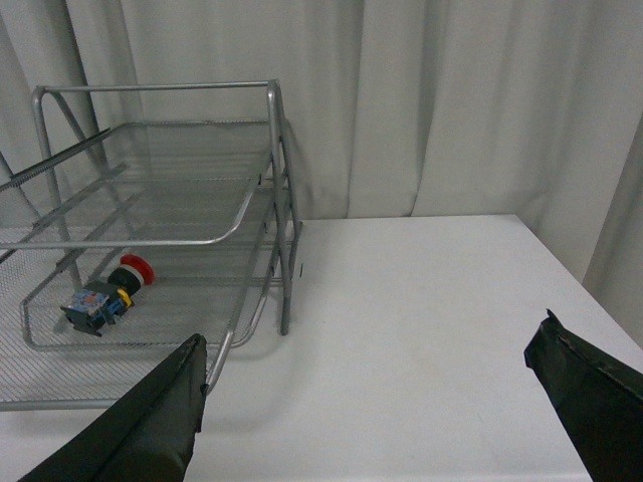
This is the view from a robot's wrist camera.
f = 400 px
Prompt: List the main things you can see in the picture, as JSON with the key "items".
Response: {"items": ["metal mesh rack", "small item with blue, yellow, black and red parts", "white table", "pale curtain", "two black gripper fingers"]}

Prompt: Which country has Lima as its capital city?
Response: Peru

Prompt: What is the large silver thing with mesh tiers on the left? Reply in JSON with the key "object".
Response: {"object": "wire mesh rack"}

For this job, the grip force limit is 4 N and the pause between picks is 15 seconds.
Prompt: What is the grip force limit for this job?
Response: 4 N

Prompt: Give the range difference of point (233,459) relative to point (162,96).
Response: approx. -263 mm

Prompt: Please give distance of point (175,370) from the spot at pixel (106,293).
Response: approx. 326 mm

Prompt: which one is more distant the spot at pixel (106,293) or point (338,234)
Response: point (338,234)

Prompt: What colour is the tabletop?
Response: White

